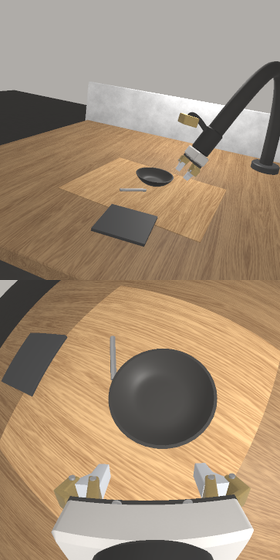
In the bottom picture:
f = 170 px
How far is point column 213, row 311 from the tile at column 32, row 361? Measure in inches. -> 10.8 in
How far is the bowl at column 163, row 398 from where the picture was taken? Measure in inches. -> 6.5 in
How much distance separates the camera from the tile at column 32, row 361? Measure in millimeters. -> 210 mm
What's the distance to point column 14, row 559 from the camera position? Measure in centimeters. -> 14.6 cm
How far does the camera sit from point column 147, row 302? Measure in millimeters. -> 211 mm
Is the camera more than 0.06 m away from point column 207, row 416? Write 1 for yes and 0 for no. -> 1
